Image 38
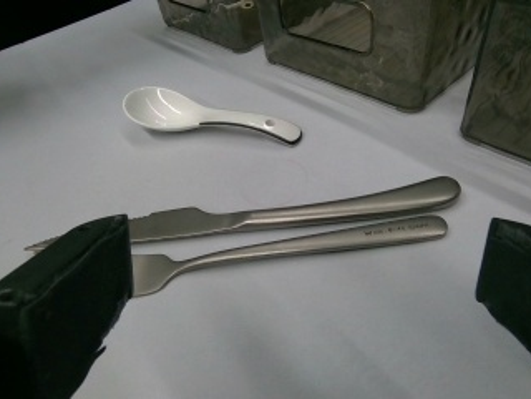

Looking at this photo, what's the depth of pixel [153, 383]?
14.2 cm.

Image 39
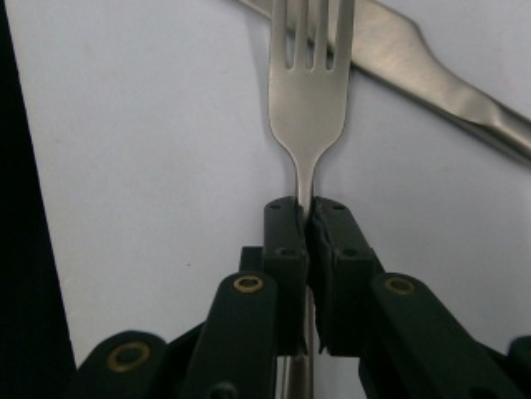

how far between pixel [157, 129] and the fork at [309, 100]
5.1 cm.

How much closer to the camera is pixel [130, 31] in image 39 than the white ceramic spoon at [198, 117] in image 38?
14.3 cm.

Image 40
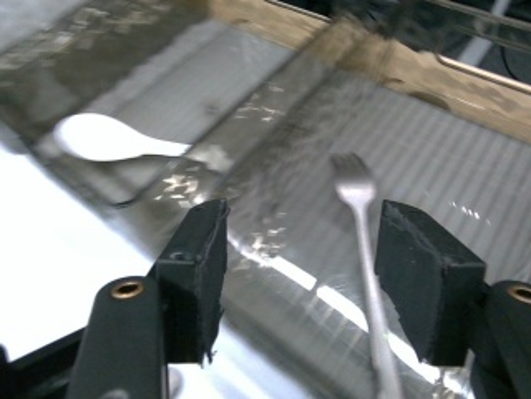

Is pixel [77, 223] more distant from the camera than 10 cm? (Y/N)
Y.

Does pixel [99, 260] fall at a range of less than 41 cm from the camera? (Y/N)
Y.

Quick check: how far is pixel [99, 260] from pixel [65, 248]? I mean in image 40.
2.9 cm.

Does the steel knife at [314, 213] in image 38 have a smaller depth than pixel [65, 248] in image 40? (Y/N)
Y.

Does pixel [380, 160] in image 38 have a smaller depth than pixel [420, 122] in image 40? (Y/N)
Y.

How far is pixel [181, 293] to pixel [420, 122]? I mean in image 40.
27.5 cm.

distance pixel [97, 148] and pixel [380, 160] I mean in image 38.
20.2 cm.

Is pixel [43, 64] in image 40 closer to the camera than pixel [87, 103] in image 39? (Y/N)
N.

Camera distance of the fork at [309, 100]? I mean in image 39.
8.7 cm.

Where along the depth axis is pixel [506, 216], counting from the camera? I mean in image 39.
11.2 cm.

